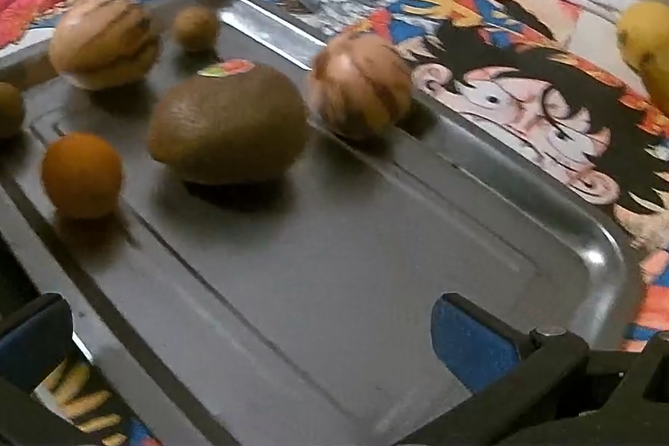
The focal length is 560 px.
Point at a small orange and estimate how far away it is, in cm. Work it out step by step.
Pixel: (81, 166)
Edges: (82, 133), (82, 218)
Apparent span = 218 - 133 = 85 px
Physical span: about 3.3 cm
Depth = focal length * physical span / apparent span = 560 * 3.3 / 85 = 21.7 cm
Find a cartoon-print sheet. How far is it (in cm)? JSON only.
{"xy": [483, 55], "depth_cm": 33.5}
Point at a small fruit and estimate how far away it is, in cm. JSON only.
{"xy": [648, 25], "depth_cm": 31.8}
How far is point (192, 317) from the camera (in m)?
0.20
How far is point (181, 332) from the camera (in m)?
0.19
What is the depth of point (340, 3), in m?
0.37
